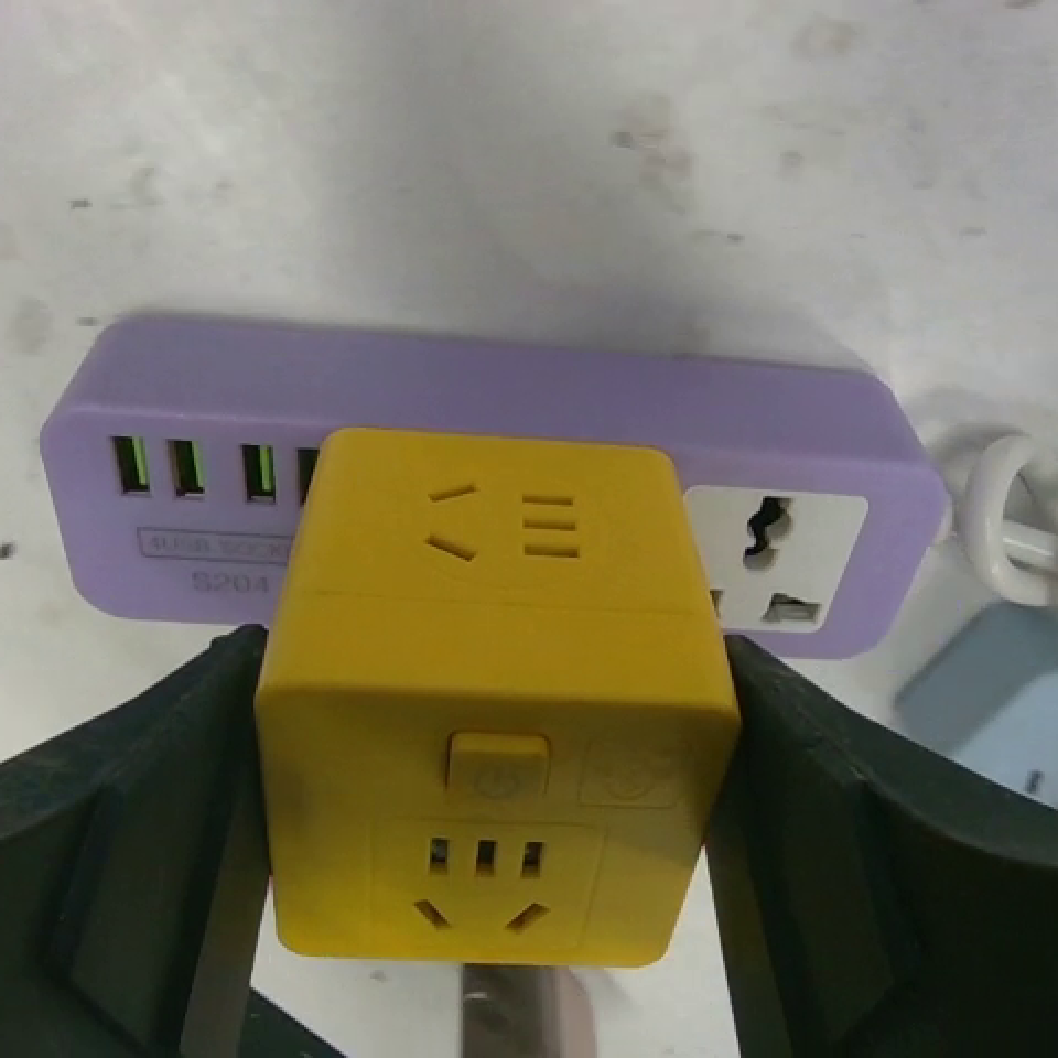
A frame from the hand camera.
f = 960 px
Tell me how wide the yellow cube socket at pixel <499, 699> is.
2.1 inches.

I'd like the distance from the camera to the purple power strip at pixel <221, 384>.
6.4 inches.

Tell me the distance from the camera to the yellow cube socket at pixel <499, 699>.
4.2 inches.

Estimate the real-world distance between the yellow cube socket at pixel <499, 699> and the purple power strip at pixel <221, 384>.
3.3 inches.

